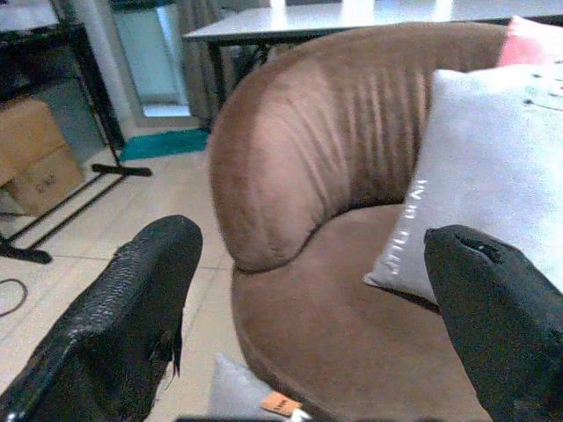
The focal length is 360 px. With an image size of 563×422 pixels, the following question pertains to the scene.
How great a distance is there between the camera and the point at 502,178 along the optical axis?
1.576ft

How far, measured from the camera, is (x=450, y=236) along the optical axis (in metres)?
0.091

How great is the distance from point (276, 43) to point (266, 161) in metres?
0.508

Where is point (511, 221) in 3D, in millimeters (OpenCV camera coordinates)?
(292, 15, 467)

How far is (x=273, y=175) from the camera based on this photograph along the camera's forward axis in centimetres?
63.3

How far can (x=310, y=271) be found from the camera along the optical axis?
2.194 ft

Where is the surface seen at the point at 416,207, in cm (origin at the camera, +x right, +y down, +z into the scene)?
(19.5, -0.4, 54.2)

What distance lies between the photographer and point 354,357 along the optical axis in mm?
522

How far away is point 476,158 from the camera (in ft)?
1.657

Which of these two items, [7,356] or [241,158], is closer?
[241,158]

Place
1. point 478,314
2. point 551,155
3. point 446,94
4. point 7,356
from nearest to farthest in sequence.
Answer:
point 478,314 → point 551,155 → point 446,94 → point 7,356

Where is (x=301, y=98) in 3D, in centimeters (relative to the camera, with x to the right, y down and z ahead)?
(2.7, -21.9, 70.3)

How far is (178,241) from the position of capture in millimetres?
81

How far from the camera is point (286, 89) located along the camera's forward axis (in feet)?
2.267

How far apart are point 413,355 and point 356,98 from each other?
19.87 inches

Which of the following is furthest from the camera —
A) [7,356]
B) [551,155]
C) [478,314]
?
[7,356]

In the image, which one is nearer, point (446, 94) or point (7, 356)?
point (446, 94)

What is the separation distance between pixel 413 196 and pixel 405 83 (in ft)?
1.046

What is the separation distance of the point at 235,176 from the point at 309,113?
8.50 inches

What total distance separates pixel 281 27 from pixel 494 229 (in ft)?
2.502

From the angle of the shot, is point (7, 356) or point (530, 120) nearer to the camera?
point (530, 120)

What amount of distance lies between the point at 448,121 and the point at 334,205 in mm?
313

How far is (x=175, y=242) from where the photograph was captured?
0.079 meters
